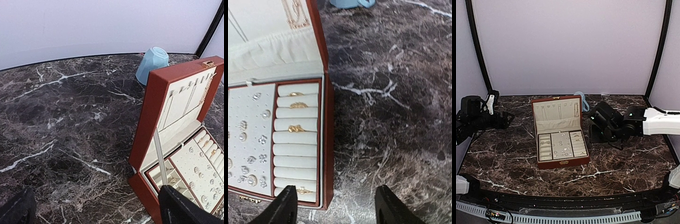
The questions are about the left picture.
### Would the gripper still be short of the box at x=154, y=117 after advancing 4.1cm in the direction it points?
yes

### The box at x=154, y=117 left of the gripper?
no

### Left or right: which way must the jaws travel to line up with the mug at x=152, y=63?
right

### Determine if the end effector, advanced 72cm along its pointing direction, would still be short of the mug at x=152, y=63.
no

